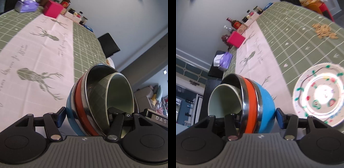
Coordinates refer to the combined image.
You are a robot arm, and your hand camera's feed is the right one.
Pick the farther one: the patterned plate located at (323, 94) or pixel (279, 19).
pixel (279, 19)

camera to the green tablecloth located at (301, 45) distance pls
29.5 cm

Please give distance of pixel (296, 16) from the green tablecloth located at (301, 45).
23.3 cm

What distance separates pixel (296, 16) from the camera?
38.0 cm

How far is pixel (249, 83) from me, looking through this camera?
12.7 cm

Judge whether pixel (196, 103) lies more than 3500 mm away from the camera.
nope

